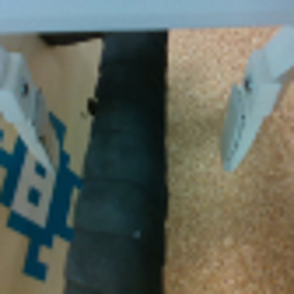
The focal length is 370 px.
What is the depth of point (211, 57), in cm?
35.9
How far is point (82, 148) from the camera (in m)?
0.239
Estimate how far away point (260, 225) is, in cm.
25.8
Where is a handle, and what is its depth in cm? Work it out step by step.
Position in the image: (124, 166)
Edge pixels: (86, 161), (163, 164)
Span in pixels = sqrt((163 - 86)^2 + (164 - 161)^2) = 77 px
Real span ≈ 2.7 cm
Distance = focal length * real span / span in pixels = 370 * 2.7 / 77 = 13.0 cm
